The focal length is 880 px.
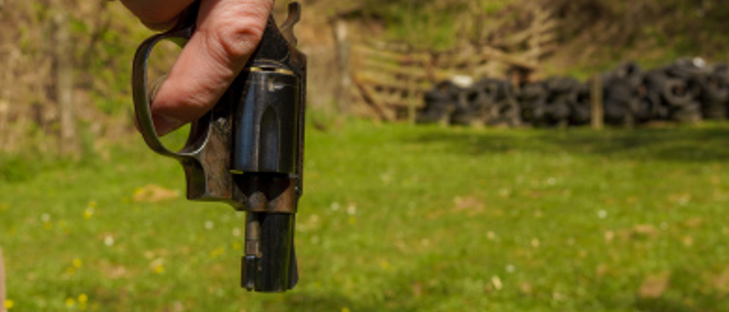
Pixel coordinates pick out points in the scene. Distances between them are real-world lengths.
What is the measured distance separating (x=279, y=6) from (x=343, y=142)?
6.27 m

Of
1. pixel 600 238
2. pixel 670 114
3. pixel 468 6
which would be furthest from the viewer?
pixel 468 6

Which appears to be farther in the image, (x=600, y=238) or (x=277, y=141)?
(x=600, y=238)

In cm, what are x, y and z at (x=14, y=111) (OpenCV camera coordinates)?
(-407, -52, 1022)

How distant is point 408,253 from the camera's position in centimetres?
579

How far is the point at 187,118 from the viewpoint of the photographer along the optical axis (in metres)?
1.15

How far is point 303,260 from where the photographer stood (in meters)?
5.68

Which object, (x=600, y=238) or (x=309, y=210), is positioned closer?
(x=600, y=238)

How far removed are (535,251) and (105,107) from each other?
6.78 meters

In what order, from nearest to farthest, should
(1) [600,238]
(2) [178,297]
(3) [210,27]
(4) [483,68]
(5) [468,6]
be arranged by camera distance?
(3) [210,27] < (2) [178,297] < (1) [600,238] < (4) [483,68] < (5) [468,6]

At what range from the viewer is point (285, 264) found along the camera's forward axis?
4.28 ft

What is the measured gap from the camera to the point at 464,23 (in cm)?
2621

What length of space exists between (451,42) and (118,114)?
16689 mm

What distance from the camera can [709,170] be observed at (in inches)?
340

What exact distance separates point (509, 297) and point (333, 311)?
3.15ft

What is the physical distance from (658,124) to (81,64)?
9.25 meters

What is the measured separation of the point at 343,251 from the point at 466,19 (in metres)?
21.3

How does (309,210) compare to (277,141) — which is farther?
(309,210)

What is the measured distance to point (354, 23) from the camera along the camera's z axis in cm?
3005

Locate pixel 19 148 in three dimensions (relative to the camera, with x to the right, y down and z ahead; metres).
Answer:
(-3.95, -0.09, 10.08)

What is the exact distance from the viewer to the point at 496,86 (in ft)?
53.0

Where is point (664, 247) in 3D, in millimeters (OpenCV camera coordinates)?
(1962, 598, 5743)

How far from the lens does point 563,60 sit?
2255 cm
